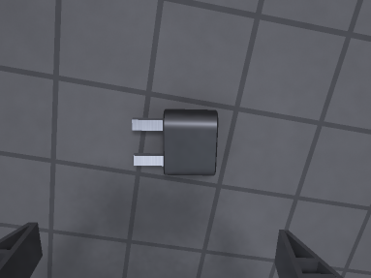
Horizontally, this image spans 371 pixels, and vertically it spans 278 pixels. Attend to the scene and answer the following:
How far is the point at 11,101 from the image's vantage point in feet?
0.705

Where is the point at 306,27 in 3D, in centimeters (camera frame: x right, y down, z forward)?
(6.7, -6.1, 19.8)

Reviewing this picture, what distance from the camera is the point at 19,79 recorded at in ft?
0.689

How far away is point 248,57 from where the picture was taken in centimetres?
20.4

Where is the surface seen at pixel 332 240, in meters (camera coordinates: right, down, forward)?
(0.103, 0.071, 0.247)

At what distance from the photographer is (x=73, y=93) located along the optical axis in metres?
0.213

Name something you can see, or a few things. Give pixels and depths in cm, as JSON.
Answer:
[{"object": "charger", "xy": [182, 141], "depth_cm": 20.1}]

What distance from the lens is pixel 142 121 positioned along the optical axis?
20.6 cm

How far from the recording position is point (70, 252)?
252mm

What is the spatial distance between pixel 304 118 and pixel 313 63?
0.108 ft

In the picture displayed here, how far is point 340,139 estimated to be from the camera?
0.220 m

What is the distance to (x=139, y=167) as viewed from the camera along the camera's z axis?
22.9 centimetres
